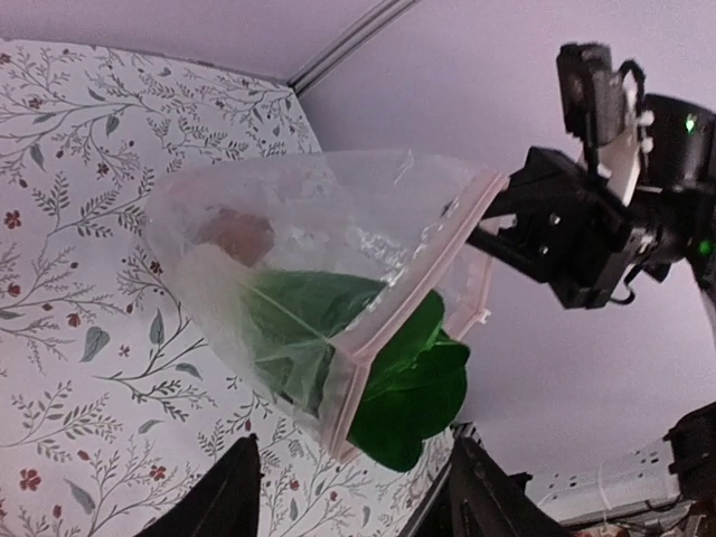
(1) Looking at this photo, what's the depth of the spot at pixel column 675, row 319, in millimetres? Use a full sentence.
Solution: The spot at pixel column 675, row 319 lies at roughly 447 mm from the camera.
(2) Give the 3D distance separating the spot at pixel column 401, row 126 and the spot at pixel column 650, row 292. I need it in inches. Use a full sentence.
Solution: The vector from the spot at pixel column 401, row 126 to the spot at pixel column 650, row 292 has a length of 19 in.
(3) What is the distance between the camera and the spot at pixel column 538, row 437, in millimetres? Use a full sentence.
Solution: Relative to the camera, the spot at pixel column 538, row 437 sits at a depth of 599 mm.
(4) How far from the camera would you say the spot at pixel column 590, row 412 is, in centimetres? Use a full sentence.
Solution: The distance from the camera to the spot at pixel column 590, row 412 is 54 cm.
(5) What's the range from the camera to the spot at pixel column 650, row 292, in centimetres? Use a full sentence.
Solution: Measured from the camera, the spot at pixel column 650, row 292 is 46 cm away.
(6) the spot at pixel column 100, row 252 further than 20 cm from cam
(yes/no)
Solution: yes
